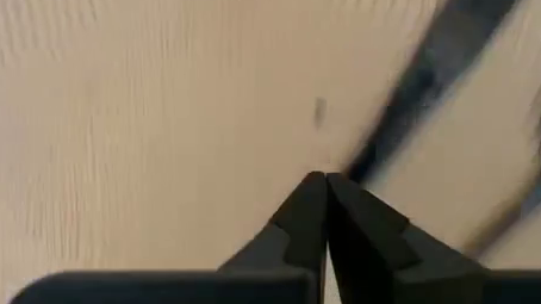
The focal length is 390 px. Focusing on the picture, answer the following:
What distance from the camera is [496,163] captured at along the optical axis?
13.5 cm

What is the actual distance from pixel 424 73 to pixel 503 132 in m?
0.04

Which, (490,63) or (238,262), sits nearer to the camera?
(238,262)

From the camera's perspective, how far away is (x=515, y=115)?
131 mm

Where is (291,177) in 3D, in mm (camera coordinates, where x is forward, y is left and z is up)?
(149, -8, -9)

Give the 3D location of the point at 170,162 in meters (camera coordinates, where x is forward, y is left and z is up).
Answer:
(0.157, 0.039, -0.004)

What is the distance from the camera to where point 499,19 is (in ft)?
0.42

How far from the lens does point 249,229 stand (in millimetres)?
155

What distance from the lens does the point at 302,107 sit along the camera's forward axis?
5.70 inches

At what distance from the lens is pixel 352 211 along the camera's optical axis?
0.08m

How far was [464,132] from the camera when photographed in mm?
135

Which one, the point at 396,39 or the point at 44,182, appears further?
the point at 44,182

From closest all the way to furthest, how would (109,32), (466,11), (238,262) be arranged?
(238,262) → (466,11) → (109,32)

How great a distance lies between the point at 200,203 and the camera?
0.517 feet

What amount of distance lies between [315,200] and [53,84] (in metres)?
0.13

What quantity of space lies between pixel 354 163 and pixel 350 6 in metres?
0.06

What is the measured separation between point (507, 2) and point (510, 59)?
0.75 inches

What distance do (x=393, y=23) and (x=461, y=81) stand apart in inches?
1.25

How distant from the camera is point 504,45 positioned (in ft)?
0.42

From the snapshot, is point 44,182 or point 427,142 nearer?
point 427,142

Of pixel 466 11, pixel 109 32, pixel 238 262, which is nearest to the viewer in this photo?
pixel 238 262

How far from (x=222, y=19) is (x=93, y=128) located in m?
0.07

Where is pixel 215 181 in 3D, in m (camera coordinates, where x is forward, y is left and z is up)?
(0.155, 0.022, -0.012)
